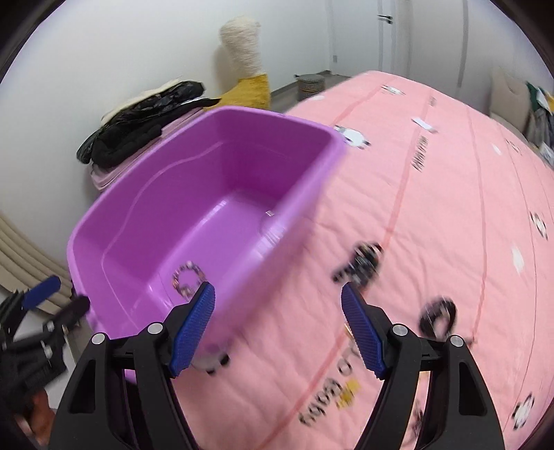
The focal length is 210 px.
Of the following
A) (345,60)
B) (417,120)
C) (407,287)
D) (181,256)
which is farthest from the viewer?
(345,60)

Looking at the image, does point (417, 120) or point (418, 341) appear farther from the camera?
point (417, 120)

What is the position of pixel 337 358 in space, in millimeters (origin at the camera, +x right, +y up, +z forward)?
(86, -177, 264)

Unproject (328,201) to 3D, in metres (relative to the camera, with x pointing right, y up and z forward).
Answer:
(0.099, 0.069, 0.408)

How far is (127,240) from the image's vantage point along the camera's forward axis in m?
0.279

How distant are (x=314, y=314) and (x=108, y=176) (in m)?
0.964

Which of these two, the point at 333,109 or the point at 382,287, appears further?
the point at 333,109

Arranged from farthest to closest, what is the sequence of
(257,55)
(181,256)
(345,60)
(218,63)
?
(345,60)
(218,63)
(257,55)
(181,256)

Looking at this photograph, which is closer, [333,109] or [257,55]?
[333,109]

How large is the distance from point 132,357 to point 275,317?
0.268m

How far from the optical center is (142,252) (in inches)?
12.35

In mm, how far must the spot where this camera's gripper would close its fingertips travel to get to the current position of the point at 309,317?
198

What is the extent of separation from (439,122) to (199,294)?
3.104 feet

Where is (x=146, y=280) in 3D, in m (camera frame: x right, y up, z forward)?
(-0.246, -0.083, 0.336)

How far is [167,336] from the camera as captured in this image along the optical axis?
0.223ft

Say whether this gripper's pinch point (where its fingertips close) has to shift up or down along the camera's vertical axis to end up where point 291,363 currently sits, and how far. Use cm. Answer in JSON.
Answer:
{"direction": "down", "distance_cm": 14.7}

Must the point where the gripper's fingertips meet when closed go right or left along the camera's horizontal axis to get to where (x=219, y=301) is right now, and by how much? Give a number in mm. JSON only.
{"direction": "left", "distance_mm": 43}

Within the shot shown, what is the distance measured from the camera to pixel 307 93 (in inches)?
62.56

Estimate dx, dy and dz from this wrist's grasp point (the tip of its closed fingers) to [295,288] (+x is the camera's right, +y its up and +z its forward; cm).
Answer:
(2.6, -4.6, 19.8)

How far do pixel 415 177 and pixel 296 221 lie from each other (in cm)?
41.8

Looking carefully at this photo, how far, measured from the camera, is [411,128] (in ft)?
1.764

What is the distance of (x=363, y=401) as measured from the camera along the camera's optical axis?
8.62 inches

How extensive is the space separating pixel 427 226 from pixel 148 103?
1.225m

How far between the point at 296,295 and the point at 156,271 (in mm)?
261

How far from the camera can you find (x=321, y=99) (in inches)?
27.06

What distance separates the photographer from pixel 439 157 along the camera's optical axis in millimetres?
457

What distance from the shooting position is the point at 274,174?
0.370m
